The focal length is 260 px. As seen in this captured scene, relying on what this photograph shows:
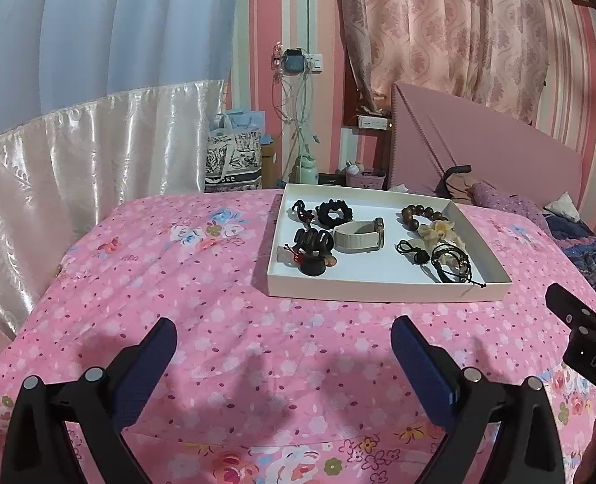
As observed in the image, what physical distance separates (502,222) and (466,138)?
0.920 metres

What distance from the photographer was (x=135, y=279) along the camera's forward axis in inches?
10.99

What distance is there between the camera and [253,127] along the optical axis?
111.0cm

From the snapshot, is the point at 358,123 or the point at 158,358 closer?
the point at 158,358

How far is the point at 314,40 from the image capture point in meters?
0.945

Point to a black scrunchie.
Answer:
(333, 212)

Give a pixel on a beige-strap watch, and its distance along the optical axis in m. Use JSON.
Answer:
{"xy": [361, 235], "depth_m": 0.336}

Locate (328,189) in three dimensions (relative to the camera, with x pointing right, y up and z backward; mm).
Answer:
(55, 94, -462)

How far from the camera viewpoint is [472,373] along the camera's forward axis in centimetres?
6.3

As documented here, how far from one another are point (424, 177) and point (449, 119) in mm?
348

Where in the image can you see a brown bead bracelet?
[421,210]

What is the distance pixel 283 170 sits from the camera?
1.322 m

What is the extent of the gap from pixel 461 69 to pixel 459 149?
458mm

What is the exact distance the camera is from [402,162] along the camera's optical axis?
3.756ft

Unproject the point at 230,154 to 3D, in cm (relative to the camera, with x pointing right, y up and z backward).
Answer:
(-22.0, 29.2, -81.1)

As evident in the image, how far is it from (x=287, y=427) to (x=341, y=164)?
1285mm

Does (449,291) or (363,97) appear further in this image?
(363,97)

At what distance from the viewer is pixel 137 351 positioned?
0.072 m

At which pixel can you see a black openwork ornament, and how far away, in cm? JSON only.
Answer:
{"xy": [312, 248], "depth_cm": 31.4}

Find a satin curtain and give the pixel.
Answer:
(28, 187)

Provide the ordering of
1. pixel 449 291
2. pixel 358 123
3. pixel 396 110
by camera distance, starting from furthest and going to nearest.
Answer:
pixel 358 123, pixel 396 110, pixel 449 291

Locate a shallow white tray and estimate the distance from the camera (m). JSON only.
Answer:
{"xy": [384, 290], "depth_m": 0.273}

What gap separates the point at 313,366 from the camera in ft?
0.718
